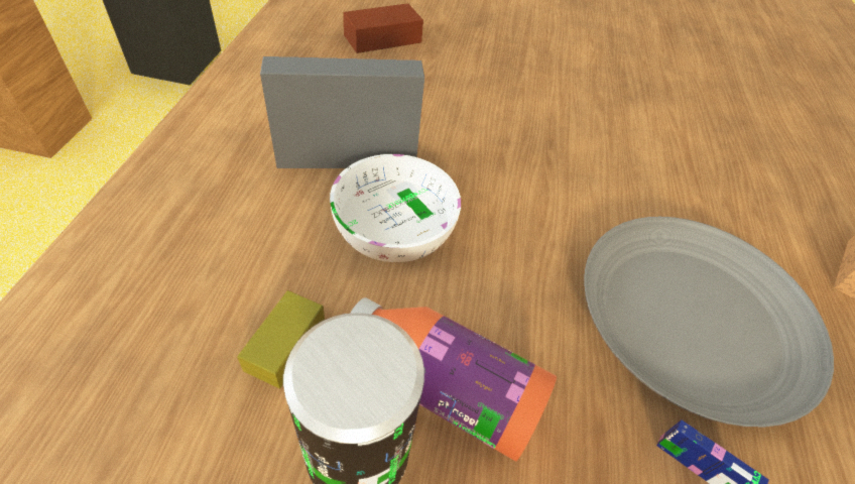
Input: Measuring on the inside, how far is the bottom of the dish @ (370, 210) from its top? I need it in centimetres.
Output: 2.5
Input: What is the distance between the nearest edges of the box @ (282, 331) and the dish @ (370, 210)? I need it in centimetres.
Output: 6.5
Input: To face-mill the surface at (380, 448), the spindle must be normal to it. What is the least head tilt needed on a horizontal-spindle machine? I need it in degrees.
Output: 0
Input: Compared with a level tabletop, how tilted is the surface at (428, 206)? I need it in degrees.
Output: 0
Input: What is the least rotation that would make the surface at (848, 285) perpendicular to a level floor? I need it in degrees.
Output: 0
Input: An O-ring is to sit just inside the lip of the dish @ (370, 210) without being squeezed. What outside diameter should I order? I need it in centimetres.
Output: 10.8
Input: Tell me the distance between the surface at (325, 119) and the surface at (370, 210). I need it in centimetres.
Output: 9.0
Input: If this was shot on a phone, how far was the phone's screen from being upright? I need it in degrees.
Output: 50
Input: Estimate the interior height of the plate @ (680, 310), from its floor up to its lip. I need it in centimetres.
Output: 1.9
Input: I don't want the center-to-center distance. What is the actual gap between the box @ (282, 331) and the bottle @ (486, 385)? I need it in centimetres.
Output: 2.6
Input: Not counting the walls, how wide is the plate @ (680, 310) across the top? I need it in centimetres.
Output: 19.2
